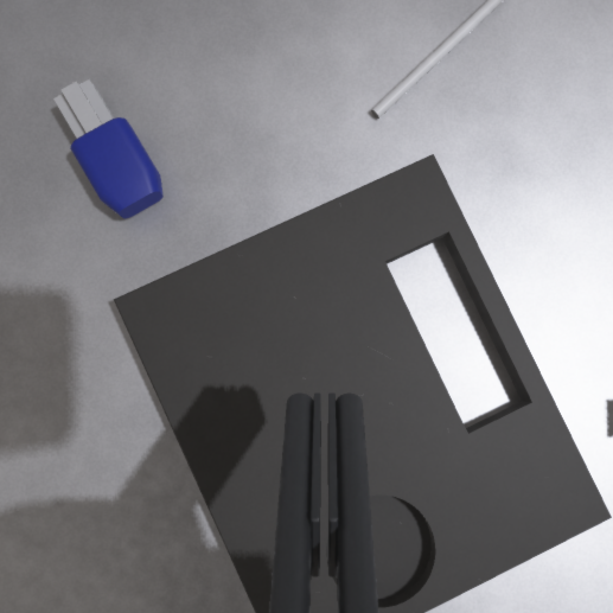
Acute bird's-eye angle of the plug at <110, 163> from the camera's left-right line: 59°
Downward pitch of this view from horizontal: 84°
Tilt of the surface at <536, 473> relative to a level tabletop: 0°
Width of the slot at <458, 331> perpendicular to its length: 20 millimeters
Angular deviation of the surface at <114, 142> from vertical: 90°
